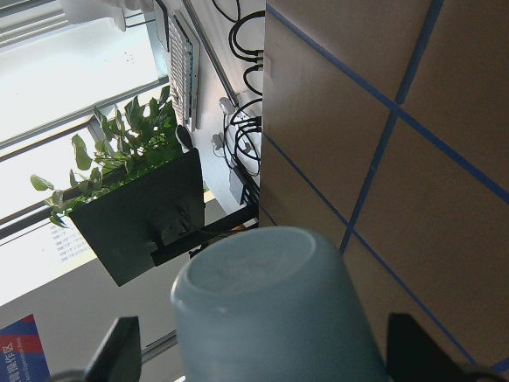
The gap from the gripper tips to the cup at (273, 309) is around 1.8 inches.
